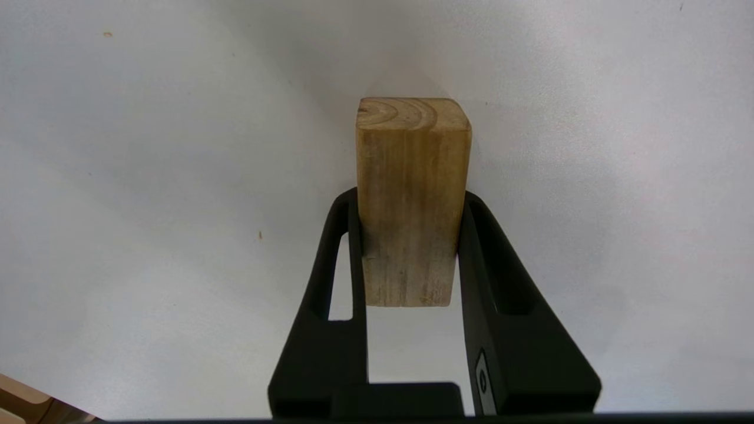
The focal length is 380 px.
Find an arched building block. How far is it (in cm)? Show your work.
Pixel: (412, 201)
Opposite edges: (357, 202), (463, 202)
Apparent size = 463 - 357 = 106 px
True size ≈ 2.8 cm
Depth = focal length · true size / apparent size = 380 · 2.8 / 106 = 10.0 cm
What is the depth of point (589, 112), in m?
0.12
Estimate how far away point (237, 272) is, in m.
0.16
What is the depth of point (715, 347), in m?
0.18
